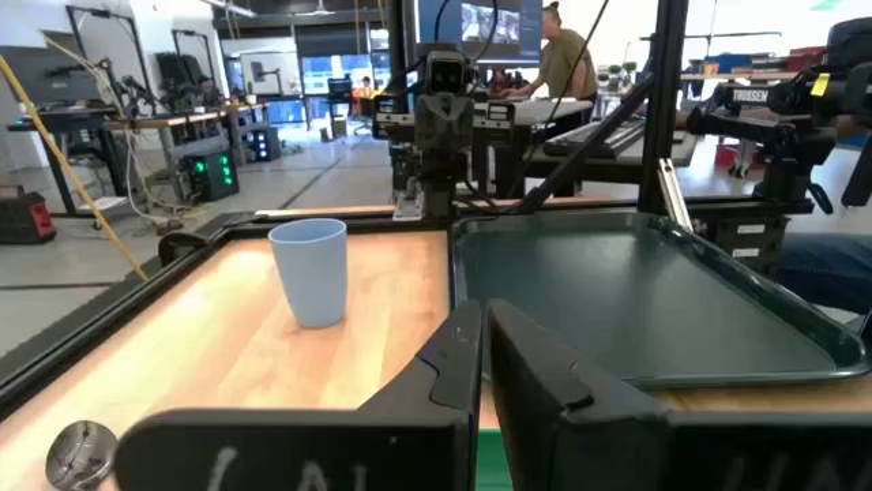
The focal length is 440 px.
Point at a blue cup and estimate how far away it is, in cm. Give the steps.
Position in the image: (314, 292)
Opposite edges: (307, 220), (307, 326)
Apparent size = 326 − 220 = 106 px
Physical size ≈ 11.6 cm
Depth = focal length × physical size ÷ apparent size = 440 × 11.6 ÷ 106 = 48.2 cm
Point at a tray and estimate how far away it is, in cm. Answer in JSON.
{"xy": [679, 319], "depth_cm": 45.6}
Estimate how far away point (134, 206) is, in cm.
400.7
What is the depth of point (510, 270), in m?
0.591
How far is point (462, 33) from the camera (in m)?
1.186
